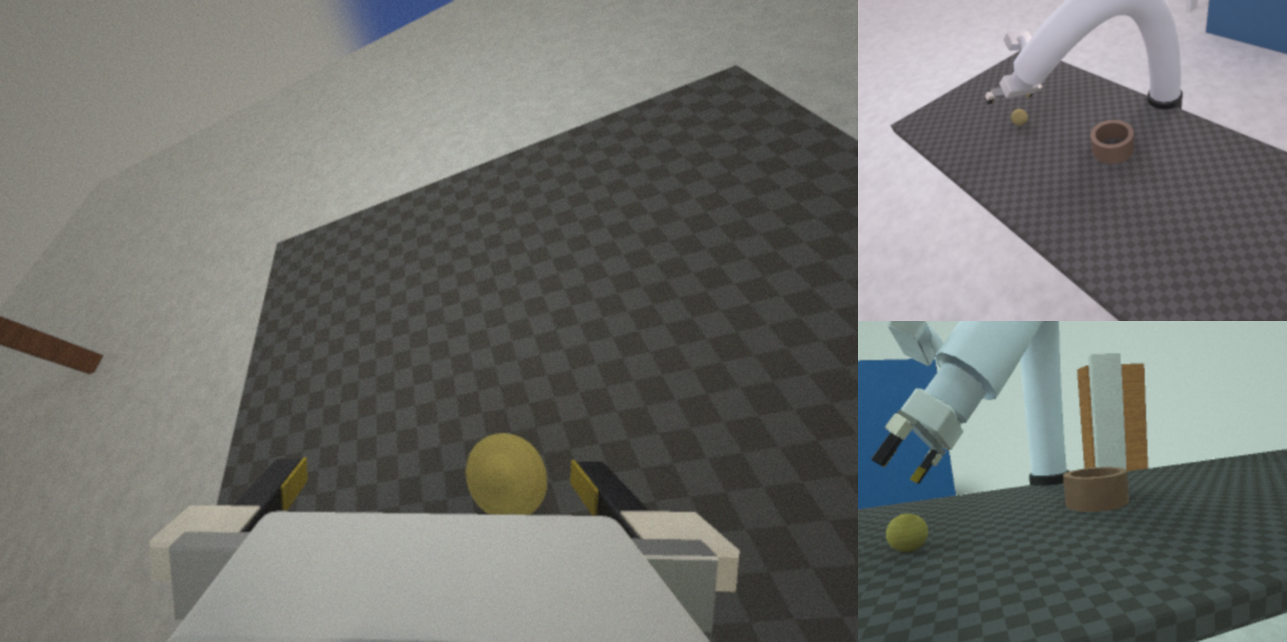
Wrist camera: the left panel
Input: What's the spacing between the jaw tips and the ball near 506,475?
A) 0.052 metres
B) 0.150 metres
C) 0.088 metres
Output: A
